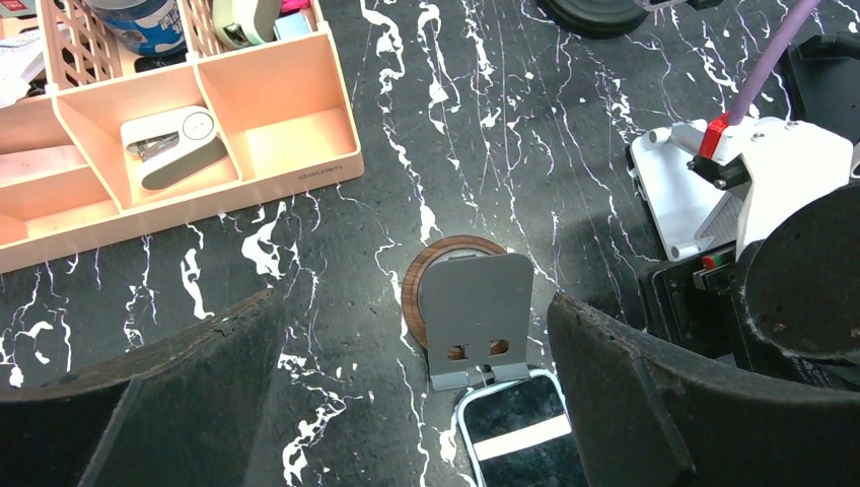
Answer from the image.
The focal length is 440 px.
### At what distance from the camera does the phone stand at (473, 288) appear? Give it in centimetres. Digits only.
26.5

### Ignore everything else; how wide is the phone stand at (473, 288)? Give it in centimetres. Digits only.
6.8

